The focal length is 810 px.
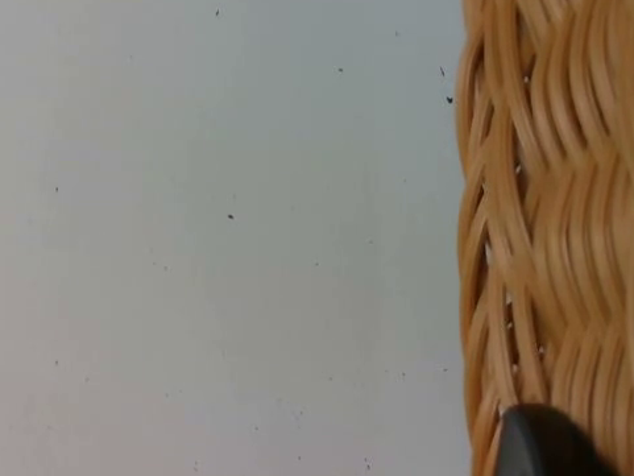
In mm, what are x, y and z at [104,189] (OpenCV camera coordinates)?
(-64, -15, 242)

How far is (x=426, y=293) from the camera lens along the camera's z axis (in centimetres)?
28.0

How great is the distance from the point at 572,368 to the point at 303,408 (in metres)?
0.15

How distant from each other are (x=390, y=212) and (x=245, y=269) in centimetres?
5.7

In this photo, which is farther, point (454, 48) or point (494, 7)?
point (454, 48)

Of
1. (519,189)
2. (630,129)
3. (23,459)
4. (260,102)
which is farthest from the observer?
(260,102)

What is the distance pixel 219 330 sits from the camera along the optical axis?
0.817 feet

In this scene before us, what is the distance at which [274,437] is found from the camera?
0.25m

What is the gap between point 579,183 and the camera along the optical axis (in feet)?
0.36

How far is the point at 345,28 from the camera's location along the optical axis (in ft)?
0.94

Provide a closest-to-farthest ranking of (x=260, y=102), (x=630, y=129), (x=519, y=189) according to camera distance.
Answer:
(x=630, y=129) < (x=519, y=189) < (x=260, y=102)

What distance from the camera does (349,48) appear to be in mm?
286

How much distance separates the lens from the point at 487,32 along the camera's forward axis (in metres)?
0.14

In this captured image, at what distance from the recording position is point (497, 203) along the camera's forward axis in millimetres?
132

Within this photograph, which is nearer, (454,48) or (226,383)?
(226,383)

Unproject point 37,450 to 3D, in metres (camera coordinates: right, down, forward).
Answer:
(-0.076, 0.058, 0.221)

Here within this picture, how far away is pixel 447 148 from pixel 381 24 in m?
0.05

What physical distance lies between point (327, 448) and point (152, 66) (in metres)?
0.13

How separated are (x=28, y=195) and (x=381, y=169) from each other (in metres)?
0.12

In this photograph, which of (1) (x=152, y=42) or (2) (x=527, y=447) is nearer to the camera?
(2) (x=527, y=447)

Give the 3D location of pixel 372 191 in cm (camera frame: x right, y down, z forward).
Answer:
(1.9, -1.6, 27.9)

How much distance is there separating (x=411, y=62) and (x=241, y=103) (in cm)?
6.9

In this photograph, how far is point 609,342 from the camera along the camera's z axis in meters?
0.10
